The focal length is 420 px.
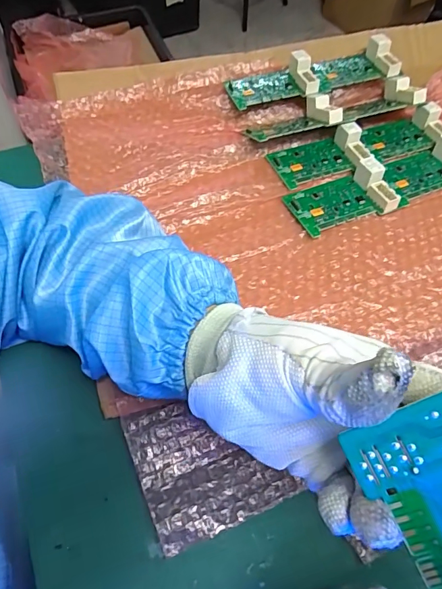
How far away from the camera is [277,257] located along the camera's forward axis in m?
0.381

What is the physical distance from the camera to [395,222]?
1.325 feet

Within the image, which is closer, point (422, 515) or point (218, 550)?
point (422, 515)

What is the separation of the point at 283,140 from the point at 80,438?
35.0 centimetres

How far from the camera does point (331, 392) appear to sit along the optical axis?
6.64 inches

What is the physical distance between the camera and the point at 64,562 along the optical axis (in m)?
0.275

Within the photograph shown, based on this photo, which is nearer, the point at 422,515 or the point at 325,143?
the point at 422,515

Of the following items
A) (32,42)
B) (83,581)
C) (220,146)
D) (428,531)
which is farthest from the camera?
(32,42)

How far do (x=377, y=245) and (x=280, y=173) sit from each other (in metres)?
0.123

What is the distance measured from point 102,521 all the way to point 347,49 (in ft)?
1.823

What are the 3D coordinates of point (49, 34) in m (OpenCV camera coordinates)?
(-0.570, -0.861, 1.402)

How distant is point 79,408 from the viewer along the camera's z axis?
324 millimetres

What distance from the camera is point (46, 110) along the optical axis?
453mm

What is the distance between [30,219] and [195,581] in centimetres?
26.3

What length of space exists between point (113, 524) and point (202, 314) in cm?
16.1

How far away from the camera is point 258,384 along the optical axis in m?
0.205

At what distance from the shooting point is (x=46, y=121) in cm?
45.3

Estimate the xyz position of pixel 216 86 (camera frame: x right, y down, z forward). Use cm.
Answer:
(-0.5, -23.8, 48.8)

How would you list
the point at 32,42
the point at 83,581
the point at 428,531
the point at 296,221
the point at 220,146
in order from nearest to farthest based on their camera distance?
the point at 428,531 < the point at 83,581 < the point at 296,221 < the point at 220,146 < the point at 32,42

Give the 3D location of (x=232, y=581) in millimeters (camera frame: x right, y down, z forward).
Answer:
(7, 183, 270)

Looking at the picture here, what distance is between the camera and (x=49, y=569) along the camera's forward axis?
0.273 meters

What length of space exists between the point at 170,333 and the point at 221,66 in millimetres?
379
